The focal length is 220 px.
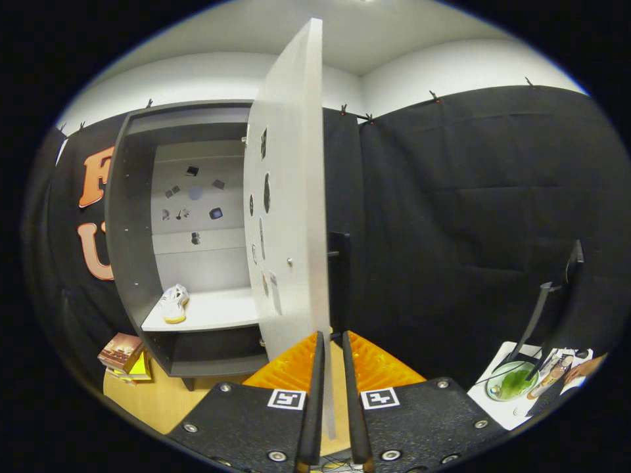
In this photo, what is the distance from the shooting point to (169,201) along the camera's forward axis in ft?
2.093

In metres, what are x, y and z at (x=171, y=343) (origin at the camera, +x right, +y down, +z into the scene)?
(-0.520, 0.419, 0.537)

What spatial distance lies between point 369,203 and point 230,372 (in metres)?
1.159

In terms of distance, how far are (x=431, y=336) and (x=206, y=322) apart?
1.024 metres

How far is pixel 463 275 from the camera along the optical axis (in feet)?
2.532

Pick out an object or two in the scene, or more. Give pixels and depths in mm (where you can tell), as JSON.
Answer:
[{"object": "pale cabinet door", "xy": [289, 197]}, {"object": "dark shoe cabinet", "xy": [128, 249]}, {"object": "dark handle", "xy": [333, 253]}, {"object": "white shoe", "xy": [174, 303], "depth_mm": 430}, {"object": "pale shelf", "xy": [217, 312], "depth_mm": 517}, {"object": "wooden table", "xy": [158, 394]}]

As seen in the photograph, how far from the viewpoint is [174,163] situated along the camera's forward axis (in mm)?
635

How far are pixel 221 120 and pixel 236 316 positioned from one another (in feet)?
1.986

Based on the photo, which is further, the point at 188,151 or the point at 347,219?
the point at 347,219

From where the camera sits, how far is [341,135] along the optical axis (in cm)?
118.6

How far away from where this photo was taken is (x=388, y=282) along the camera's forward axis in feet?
3.670

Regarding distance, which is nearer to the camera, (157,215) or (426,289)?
(157,215)

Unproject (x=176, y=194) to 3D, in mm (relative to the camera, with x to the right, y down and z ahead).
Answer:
(-505, -179, 648)

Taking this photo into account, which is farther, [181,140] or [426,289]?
[426,289]

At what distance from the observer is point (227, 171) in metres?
0.723

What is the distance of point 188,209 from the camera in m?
0.668

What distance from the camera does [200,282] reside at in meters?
0.686

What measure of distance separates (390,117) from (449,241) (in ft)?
2.970
